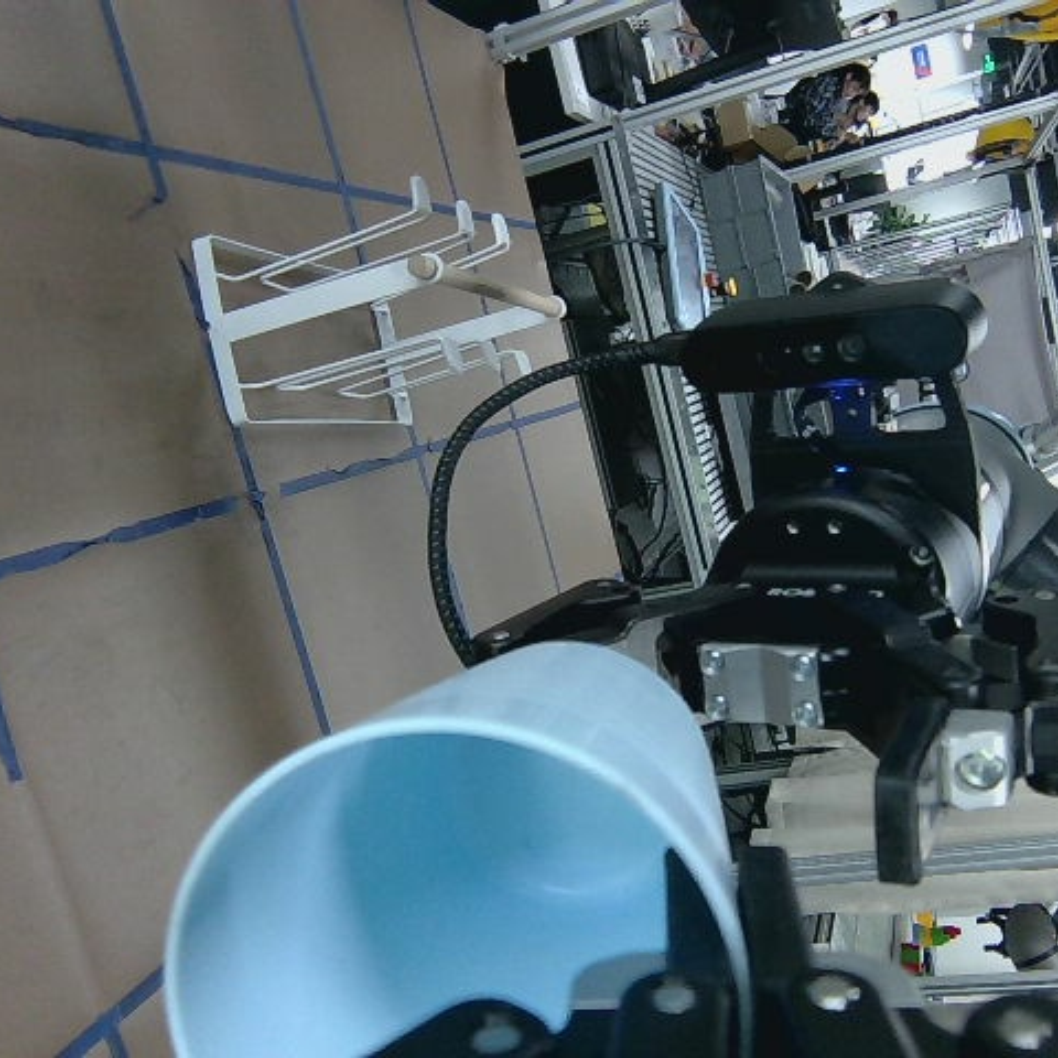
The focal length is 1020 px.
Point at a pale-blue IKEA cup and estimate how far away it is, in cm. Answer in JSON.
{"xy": [457, 849], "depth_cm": 19.6}
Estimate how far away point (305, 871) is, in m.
0.166
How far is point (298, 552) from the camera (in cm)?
74.9
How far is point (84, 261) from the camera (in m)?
0.604
